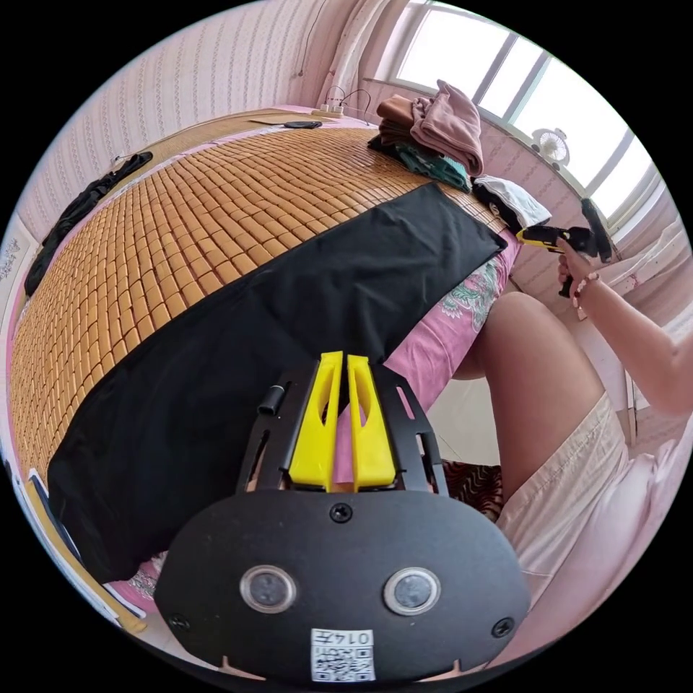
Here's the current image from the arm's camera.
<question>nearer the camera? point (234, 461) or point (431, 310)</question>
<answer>point (234, 461)</answer>
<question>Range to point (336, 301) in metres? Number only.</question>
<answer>0.228</answer>
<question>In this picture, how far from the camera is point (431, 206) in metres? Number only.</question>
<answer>0.373</answer>
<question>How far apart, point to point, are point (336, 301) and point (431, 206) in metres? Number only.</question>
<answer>0.373</answer>
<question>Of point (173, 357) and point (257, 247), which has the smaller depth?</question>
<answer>point (173, 357)</answer>
